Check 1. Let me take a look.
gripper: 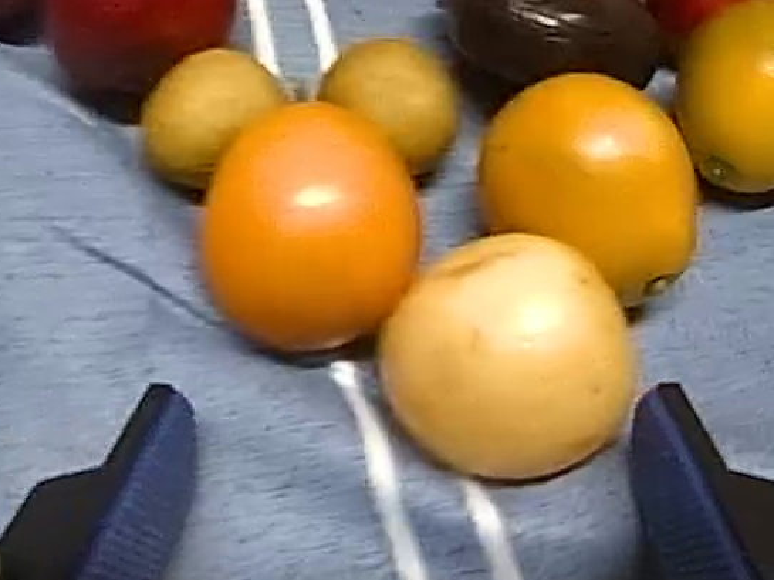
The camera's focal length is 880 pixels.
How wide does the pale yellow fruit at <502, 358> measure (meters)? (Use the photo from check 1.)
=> Measured across, the pale yellow fruit at <502, 358> comes to 0.036 m.
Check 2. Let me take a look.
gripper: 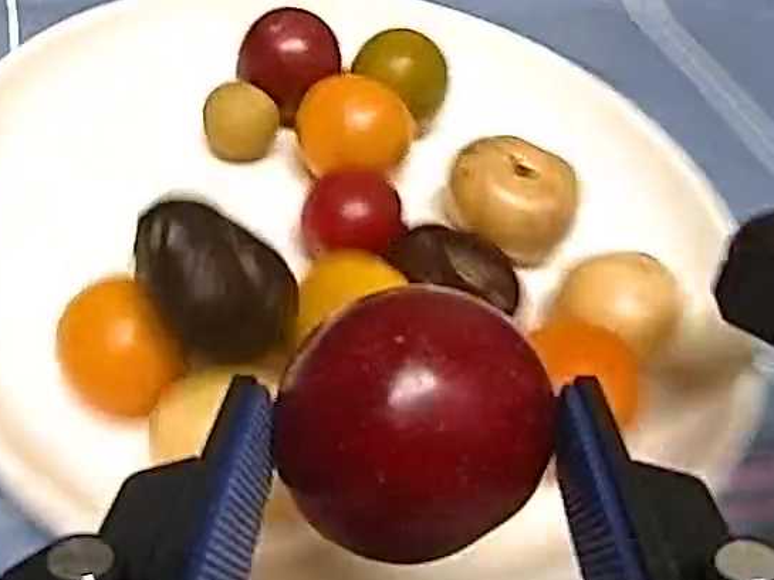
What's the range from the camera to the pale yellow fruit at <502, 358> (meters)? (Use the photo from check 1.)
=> Seen from the camera, the pale yellow fruit at <502, 358> lies at a depth of 0.115 m.
